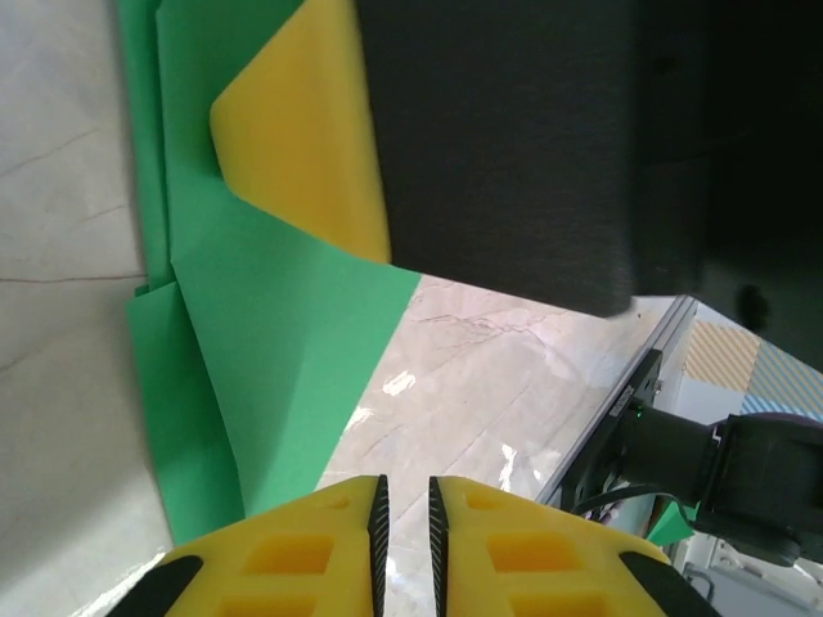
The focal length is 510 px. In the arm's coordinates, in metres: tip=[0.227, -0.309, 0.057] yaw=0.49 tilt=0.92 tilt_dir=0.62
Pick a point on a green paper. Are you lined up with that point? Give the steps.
Green paper: at (196, 469)
Spot straight below the gripper: (268, 428)
Error right in the picture ≈ -0.018 m
Error up in the picture ≈ 0.000 m
Picture right, in the arm's axes = (cos(yaw), sin(yaw)) = (cos(0.49), sin(0.49)) = (0.882, 0.471)
Picture up, in the arm's axes = (-sin(yaw), cos(yaw)) = (-0.471, 0.882)
Move = error right × picture right + error up × picture up = -0.018 × (0.882, 0.471) + 0.000 × (-0.471, 0.882) = (-0.016, -0.008) m
New position = tip + move = (0.227, -0.309) + (-0.016, -0.008) = (0.211, -0.317) m
Distance to move = √((-0.016)² + (-0.008)²) = 0.018 m
Lined up (within 0.02 m)? 0.018 < 0.02, so yes
